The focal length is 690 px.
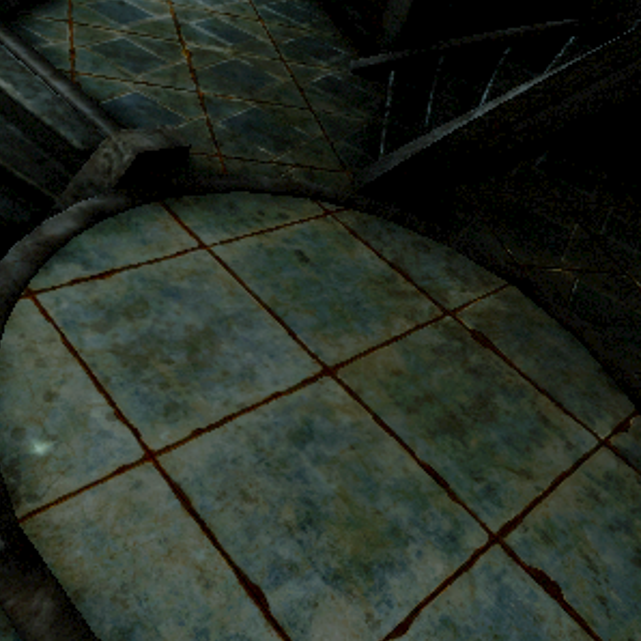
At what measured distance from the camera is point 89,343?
9.65ft

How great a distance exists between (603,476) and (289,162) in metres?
2.74

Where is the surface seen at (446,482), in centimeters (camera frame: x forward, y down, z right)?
(305, 69, 52)

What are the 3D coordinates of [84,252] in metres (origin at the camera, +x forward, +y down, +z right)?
(3.36, -0.35, -1.20)

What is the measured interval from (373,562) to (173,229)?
206 centimetres

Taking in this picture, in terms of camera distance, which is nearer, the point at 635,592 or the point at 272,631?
the point at 272,631

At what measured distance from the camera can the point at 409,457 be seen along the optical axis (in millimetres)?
3088

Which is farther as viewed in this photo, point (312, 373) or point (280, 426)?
point (312, 373)

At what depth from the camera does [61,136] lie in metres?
4.04

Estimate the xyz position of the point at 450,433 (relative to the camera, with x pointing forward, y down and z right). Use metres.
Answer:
(3.28, 0.51, 0.58)

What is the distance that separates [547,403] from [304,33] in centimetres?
482

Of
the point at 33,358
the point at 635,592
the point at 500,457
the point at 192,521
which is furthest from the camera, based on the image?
the point at 500,457

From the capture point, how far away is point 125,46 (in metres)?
5.35

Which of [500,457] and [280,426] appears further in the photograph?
[500,457]

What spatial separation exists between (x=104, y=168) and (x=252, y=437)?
192cm

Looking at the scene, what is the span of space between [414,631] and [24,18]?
5.13 metres

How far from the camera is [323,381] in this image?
326 centimetres

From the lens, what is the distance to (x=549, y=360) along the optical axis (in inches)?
157

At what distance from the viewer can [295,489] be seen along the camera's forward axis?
2.76 m

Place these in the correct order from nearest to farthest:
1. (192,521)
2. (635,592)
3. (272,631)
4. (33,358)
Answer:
1. (272,631)
2. (192,521)
3. (33,358)
4. (635,592)

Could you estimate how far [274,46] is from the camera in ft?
20.8

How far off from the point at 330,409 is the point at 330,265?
1.11m

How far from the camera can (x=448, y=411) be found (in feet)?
11.1
